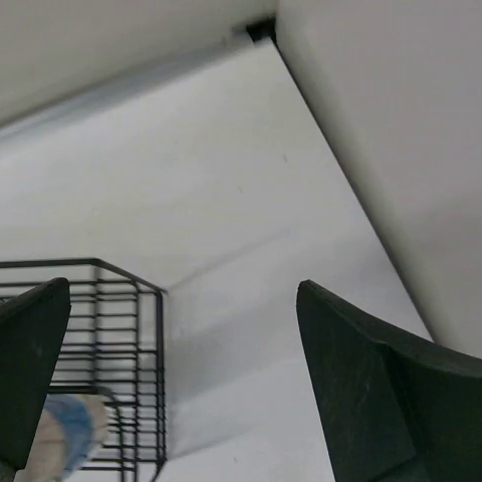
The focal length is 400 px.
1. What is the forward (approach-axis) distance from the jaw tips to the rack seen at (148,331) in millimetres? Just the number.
143
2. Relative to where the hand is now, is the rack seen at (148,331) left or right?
left
